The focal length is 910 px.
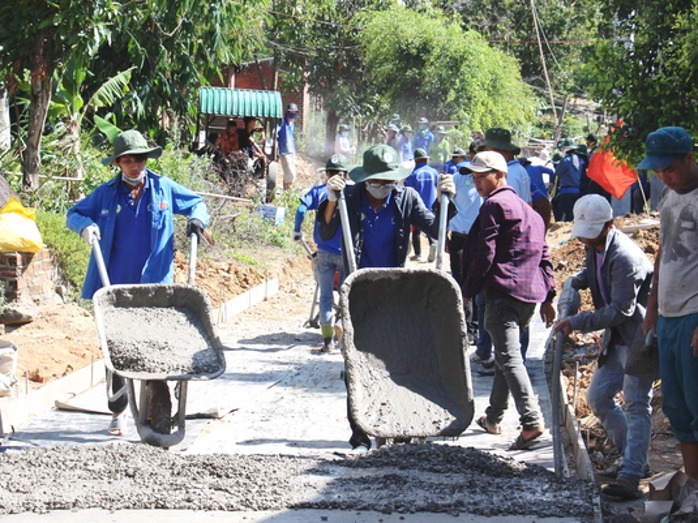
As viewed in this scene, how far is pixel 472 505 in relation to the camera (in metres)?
4.22

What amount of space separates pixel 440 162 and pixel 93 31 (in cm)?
1455

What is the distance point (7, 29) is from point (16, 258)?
324cm

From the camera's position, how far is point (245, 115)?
21930mm

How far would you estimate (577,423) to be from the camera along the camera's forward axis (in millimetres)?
5955

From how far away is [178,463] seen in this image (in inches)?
191

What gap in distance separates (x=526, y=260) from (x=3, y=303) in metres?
5.57

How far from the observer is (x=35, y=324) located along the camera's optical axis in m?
8.91

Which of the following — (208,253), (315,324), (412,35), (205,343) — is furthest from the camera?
(412,35)

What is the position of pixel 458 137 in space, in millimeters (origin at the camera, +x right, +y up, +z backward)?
(3528, 3990, -29281)

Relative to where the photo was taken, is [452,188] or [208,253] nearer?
[452,188]

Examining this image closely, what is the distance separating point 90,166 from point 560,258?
305 inches

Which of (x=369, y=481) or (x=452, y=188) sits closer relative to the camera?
(x=369, y=481)

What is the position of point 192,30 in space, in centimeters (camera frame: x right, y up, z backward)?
(-285, 421, -1662)

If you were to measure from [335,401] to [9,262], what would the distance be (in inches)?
152

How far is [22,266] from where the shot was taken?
9.09 meters

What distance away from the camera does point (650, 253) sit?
13.0 metres

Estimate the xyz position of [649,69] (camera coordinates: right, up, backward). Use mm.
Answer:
(2586, 1653, -7824)

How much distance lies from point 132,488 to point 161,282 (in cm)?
211

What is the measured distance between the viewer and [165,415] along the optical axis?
218 inches

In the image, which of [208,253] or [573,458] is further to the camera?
[208,253]

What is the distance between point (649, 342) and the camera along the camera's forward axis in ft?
15.5

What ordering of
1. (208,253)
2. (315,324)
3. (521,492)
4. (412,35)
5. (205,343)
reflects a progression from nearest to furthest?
(521,492)
(205,343)
(315,324)
(208,253)
(412,35)
